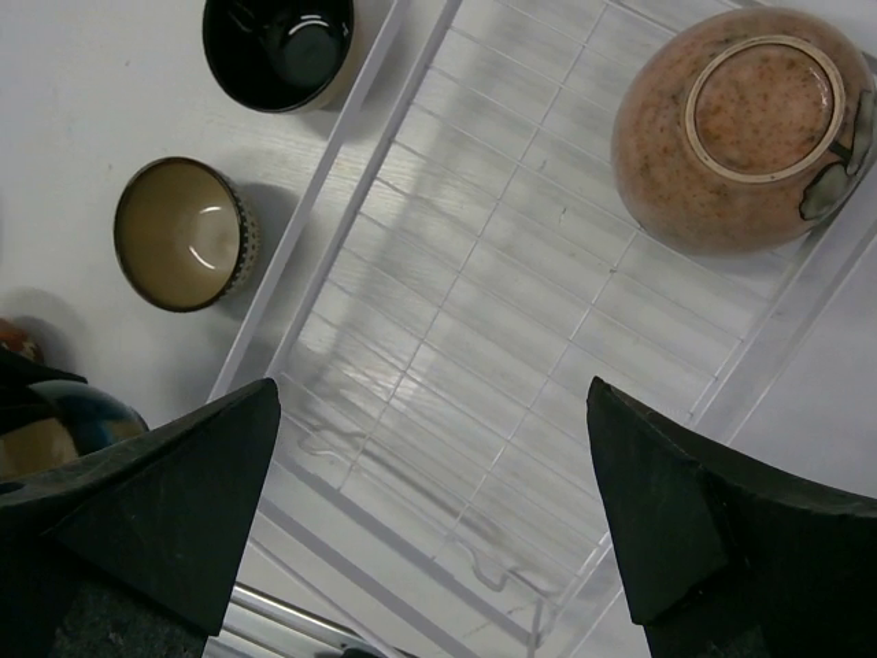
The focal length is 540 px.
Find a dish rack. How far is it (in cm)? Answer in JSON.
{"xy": [485, 277], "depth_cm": 39.5}
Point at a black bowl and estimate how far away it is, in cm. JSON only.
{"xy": [281, 55], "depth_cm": 40.1}
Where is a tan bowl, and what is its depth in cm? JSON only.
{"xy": [187, 232], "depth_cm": 43.8}
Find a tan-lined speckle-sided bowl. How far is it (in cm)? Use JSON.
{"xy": [744, 133], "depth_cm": 24.9}
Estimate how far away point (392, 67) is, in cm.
39.8
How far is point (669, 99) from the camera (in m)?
0.26
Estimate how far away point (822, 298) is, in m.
0.34
